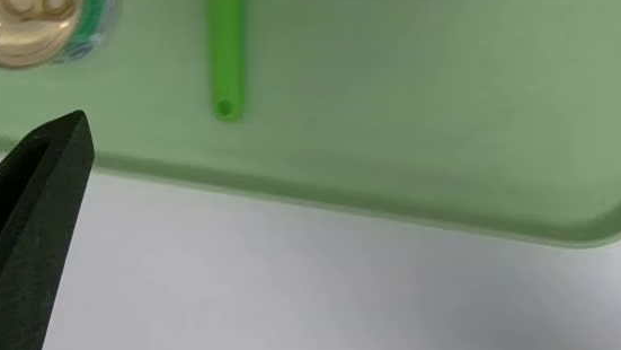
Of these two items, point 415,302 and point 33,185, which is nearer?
point 33,185

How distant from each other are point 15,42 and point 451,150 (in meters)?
0.19

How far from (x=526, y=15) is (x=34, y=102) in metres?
0.22

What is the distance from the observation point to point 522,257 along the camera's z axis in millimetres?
302

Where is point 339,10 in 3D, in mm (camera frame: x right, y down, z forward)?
(12, -68, 302)

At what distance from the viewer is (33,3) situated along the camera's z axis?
0.974 feet

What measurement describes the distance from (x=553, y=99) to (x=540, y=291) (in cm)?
7.9

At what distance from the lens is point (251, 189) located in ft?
1.06

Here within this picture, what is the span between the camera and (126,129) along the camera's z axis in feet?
1.09

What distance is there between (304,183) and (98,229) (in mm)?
105

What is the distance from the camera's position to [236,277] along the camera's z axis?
33.4 centimetres

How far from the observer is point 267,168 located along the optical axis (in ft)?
1.05

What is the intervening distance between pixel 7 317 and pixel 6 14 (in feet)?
0.81

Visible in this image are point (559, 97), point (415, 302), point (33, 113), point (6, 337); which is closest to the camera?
point (6, 337)

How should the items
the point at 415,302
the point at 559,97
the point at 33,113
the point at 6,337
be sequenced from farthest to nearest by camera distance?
the point at 33,113
the point at 415,302
the point at 559,97
the point at 6,337

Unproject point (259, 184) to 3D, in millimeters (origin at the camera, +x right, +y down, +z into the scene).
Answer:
(-22, 4, 322)

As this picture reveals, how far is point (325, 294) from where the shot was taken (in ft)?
1.07

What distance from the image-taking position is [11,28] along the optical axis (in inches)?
11.87

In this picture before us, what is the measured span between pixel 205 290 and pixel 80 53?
0.395ft

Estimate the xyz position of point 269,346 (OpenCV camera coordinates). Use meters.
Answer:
(-0.019, 0.078, 0.336)

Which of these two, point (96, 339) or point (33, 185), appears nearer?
point (33, 185)

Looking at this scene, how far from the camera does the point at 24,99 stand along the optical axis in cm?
34.3

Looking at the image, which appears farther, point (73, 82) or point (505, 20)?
point (73, 82)
